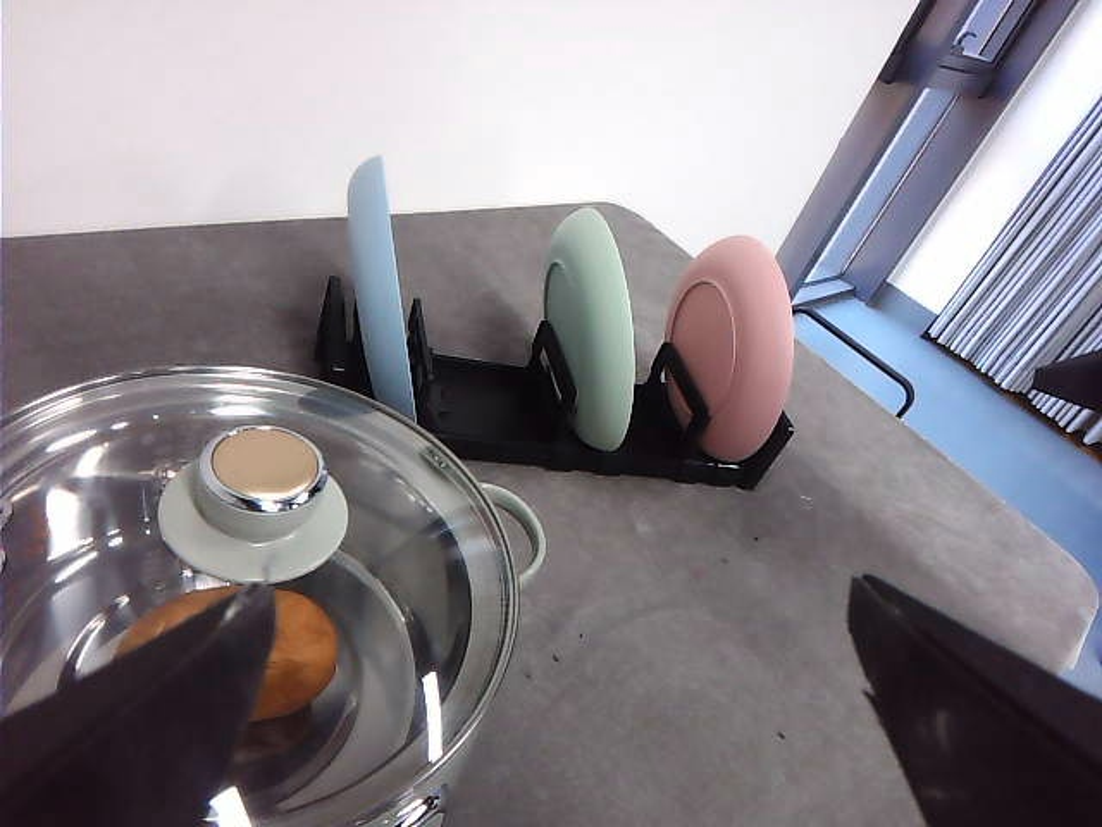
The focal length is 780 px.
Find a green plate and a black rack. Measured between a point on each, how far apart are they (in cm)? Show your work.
Green plate: at (588, 305), depth ≈ 56.6 cm
Black rack: at (495, 412), depth ≈ 68.3 cm
Offset across the image ≈ 11.1 cm
Depth offset = 68.3 − 56.6 = 11.7 cm
Total distance = √(offset across the image² + depth offset²) = √(11.1² + 11.7²) = 16.1 cm
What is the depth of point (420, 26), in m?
0.790
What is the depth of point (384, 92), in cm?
81.2
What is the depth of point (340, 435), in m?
0.426
